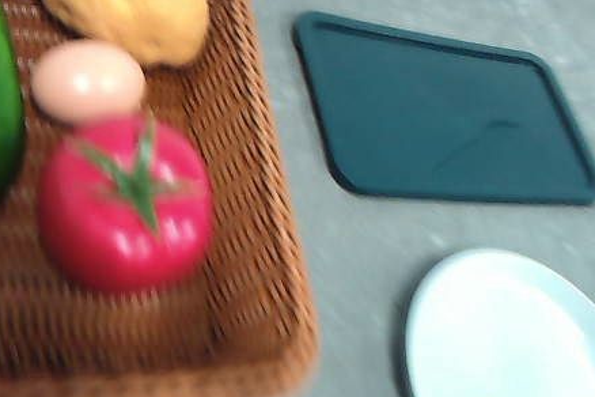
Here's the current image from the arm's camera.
If you ran np.flipud on the photo, which side would the tomato at pixel column 125, row 226 appear on, right or left?
A: right B: left
Answer: B
With the camera turning rightward, would whatever is at the centre of the current view leave the shot later or earlier than the tomato at pixel column 125, row 226?
A: earlier B: later
Answer: B
